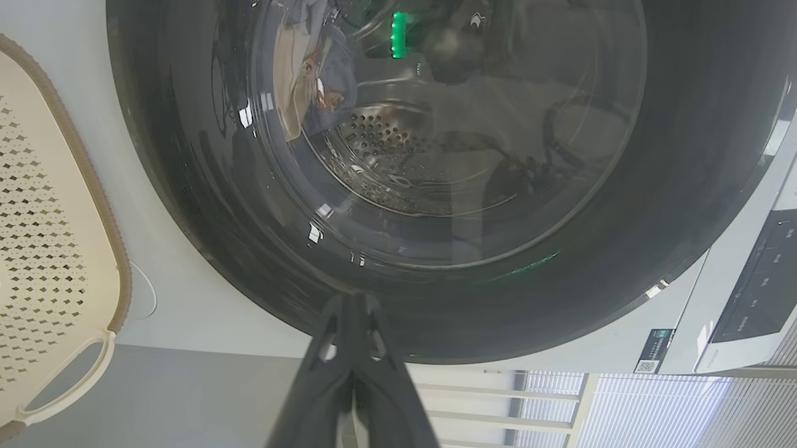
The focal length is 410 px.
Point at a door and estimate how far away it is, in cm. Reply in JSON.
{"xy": [718, 148], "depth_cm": 25.4}
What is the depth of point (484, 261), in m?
0.36
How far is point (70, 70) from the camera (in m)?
0.35
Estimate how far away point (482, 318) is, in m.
0.36
